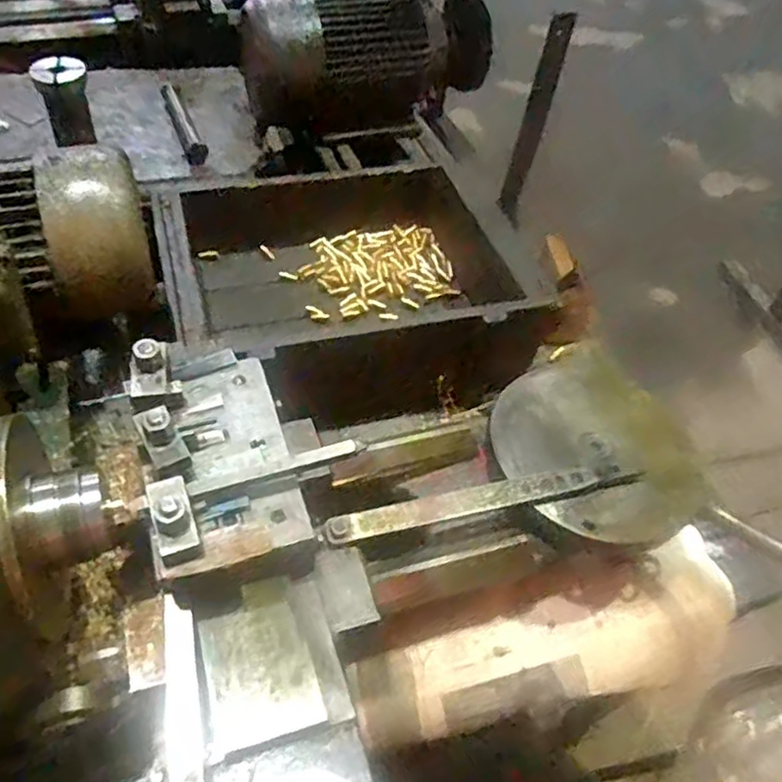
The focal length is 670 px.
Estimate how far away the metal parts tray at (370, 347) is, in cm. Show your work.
Edges: (173, 315), (554, 286)
Real size ≈ 46.5 cm
Size in the image = √((554 - 173)² + (315 - 286)²) = 382 px
Distance = focal length · real size / size in the image = 670 · 46.5 / 382 = 81.6 cm
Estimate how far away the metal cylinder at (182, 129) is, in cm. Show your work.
Edges: (162, 84), (202, 165)
Real size ≈ 12.8 cm
Size in the image = √((202 - 162)² + (165 - 84)²) = 90 px
Distance = focal length · real size / size in the image = 670 · 12.8 / 90 = 95.3 cm
